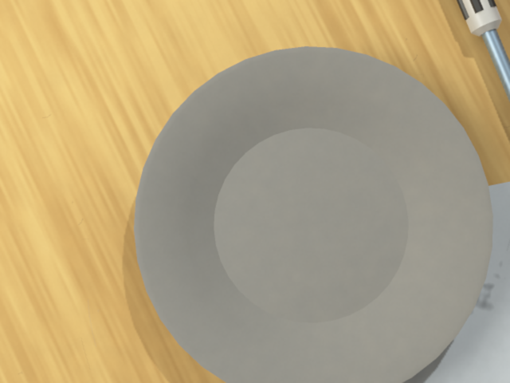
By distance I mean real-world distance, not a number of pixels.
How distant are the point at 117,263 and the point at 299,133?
0.112m

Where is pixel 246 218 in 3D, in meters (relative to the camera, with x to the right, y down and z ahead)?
(-0.004, 0.013, 0.410)

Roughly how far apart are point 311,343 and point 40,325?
0.444 ft

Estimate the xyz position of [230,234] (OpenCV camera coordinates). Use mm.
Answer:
(-12, 21, 410)

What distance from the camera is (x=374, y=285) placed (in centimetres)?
40.7

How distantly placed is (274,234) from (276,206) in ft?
0.046

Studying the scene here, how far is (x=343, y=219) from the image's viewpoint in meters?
0.410

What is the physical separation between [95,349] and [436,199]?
0.185 meters

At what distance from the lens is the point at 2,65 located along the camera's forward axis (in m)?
0.422

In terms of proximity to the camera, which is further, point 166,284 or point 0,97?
point 0,97

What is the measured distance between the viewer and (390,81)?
1.317ft

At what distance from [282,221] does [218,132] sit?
0.054 metres

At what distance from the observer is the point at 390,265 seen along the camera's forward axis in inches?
16.07

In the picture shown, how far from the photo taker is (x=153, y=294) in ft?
1.281

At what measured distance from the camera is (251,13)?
424mm

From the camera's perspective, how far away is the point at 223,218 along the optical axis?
410 mm

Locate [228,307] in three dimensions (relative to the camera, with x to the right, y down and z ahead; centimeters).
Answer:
(-1.3, 5.7, 40.2)

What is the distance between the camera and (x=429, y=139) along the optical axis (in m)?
0.403

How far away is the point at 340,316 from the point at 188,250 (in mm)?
82
